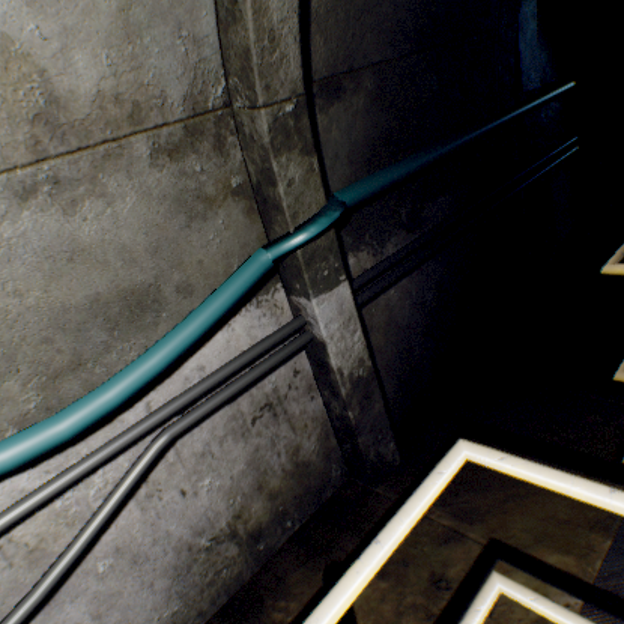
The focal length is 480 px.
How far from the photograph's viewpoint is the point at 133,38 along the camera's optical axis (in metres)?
1.74

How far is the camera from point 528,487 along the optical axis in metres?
2.56

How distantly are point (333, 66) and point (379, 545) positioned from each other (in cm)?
229

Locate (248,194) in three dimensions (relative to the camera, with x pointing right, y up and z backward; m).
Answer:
(-0.30, 0.57, -2.32)

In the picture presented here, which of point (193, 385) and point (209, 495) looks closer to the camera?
point (193, 385)

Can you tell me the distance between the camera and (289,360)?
2643 mm

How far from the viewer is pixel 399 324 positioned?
3240mm

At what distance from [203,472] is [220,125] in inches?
64.3

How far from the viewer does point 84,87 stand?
170 cm

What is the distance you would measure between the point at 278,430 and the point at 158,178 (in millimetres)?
1444

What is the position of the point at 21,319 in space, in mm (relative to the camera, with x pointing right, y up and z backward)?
(-1050, -24, -1765)

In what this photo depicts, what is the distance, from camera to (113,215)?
1.91 meters

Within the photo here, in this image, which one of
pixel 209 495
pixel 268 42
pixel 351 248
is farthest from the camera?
pixel 351 248

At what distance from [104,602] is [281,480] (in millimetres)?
980

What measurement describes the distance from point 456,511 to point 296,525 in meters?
0.90

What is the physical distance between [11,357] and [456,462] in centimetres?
156

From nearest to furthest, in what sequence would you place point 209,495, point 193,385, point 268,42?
point 268,42
point 193,385
point 209,495

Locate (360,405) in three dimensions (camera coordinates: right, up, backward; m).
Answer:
(0.28, -0.52, -2.74)

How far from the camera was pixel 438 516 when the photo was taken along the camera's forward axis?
2580 mm

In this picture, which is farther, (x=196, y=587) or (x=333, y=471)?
(x=333, y=471)

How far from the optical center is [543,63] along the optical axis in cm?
499

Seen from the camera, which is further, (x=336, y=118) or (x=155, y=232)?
(x=336, y=118)

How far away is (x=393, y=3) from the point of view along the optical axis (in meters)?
2.62
